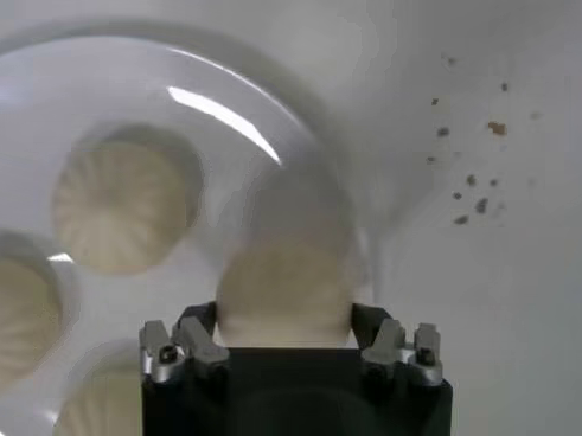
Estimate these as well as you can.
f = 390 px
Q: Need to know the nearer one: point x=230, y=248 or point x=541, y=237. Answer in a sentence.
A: Point x=230, y=248 is nearer.
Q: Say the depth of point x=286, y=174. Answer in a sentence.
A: The camera is 260mm from point x=286, y=174.
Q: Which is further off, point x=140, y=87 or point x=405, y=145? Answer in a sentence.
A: It would be point x=405, y=145.
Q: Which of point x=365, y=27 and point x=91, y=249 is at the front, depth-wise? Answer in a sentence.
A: Point x=91, y=249 is closest.
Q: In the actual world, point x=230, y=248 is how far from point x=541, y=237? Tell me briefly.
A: Looks like 235mm.
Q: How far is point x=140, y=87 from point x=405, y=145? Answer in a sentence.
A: It's about 185mm.
